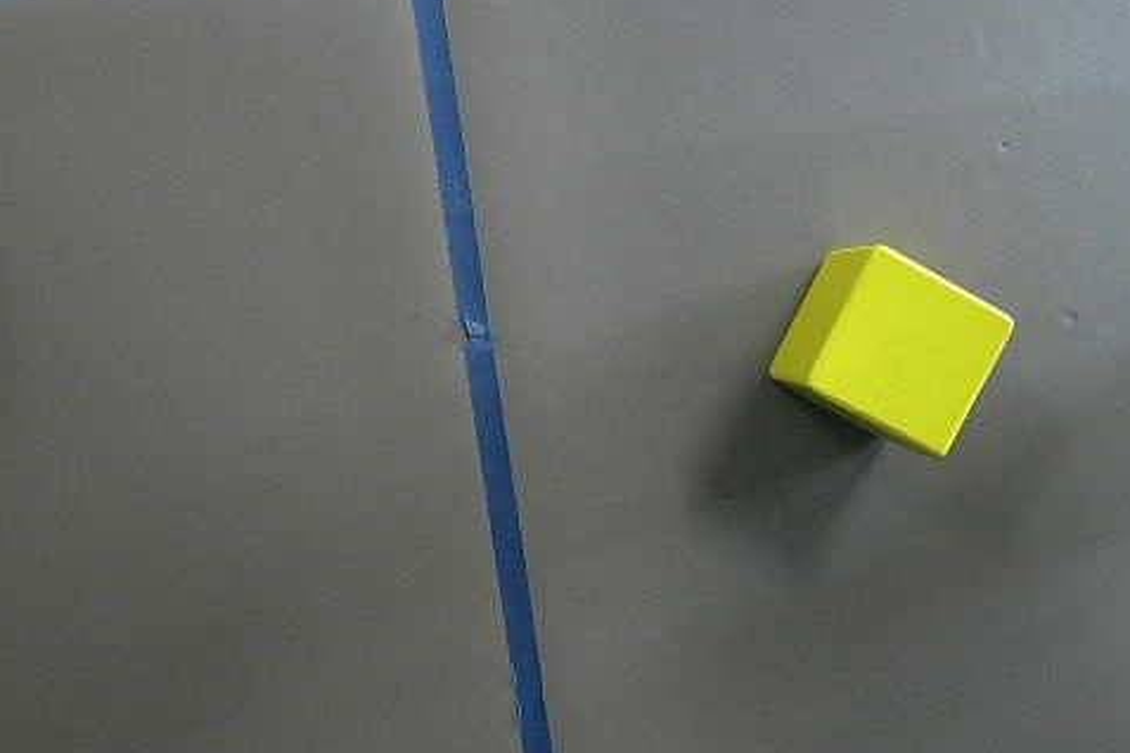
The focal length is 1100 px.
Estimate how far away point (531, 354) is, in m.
0.370
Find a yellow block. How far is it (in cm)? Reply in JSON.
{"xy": [894, 346], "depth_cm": 32.9}
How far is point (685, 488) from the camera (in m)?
0.375
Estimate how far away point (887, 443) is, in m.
0.380
